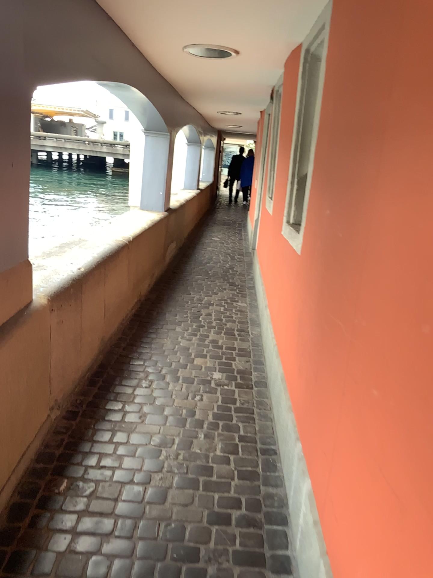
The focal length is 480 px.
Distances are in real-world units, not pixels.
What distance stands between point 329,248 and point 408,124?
71 cm

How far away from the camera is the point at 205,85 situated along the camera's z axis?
4.61 metres

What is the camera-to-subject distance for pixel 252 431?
2.47 metres

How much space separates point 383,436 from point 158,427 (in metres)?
1.63

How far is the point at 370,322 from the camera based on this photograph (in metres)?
1.15

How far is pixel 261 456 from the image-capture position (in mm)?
2275

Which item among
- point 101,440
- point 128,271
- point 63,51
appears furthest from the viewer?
point 128,271

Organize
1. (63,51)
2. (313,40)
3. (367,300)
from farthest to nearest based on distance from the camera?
(313,40) → (63,51) → (367,300)

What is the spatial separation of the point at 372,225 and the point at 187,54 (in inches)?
110

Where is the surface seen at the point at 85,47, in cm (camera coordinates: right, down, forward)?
(-65, -117, 240)

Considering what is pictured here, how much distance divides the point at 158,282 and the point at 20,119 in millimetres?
3253

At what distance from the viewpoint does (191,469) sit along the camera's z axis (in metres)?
2.13

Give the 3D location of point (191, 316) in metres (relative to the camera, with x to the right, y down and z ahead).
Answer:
(-0.20, 0.28, 4.05)

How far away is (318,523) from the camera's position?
1.51 meters

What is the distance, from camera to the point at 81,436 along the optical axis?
230 cm

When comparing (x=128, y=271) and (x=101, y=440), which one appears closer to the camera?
(x=101, y=440)

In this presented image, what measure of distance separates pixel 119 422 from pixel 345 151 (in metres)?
1.70

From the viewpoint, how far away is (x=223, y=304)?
4.41 m

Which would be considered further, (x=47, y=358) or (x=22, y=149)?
(x=47, y=358)

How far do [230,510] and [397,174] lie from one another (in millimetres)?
1471

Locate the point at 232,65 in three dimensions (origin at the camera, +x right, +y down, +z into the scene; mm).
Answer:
(128, -1672, 3703)

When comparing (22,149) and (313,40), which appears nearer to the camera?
(22,149)

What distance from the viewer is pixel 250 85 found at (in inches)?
181
